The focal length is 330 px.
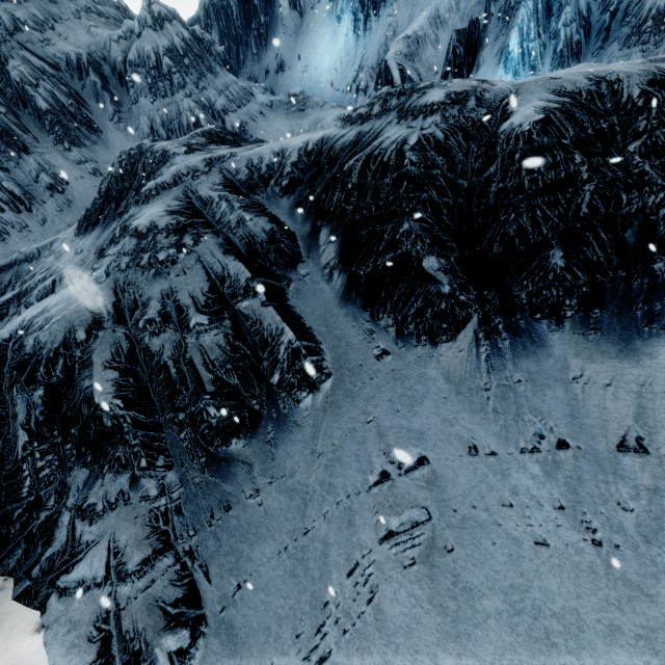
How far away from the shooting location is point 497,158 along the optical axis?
12.0 feet

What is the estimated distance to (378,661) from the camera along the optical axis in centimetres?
220

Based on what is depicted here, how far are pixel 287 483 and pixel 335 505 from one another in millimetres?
509

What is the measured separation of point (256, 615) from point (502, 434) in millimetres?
2453

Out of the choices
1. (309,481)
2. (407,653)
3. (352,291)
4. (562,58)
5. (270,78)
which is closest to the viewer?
(407,653)

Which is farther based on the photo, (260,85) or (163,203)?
(260,85)

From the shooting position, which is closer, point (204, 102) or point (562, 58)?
point (562, 58)

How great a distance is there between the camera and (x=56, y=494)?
11.5 ft

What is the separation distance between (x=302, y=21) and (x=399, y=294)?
88.4 ft

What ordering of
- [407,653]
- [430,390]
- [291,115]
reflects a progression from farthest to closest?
[291,115], [430,390], [407,653]

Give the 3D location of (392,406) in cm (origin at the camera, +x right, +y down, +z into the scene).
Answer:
(59, 73, 326)

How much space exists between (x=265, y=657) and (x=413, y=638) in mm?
1076

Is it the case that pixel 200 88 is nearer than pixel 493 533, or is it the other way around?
pixel 493 533

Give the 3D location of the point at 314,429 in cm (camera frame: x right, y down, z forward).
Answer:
(-18, 97, 334)

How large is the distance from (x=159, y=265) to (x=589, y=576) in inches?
222

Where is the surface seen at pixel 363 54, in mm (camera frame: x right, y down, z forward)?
(1583, -14355, 17172)

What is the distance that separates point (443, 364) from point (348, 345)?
3.42ft

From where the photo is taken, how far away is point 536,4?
880 cm

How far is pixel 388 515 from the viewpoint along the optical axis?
2701 mm

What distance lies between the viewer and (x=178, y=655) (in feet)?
8.07

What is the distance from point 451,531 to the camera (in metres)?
2.54

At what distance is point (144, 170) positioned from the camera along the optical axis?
27.9 feet

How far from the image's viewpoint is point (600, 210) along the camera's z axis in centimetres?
337
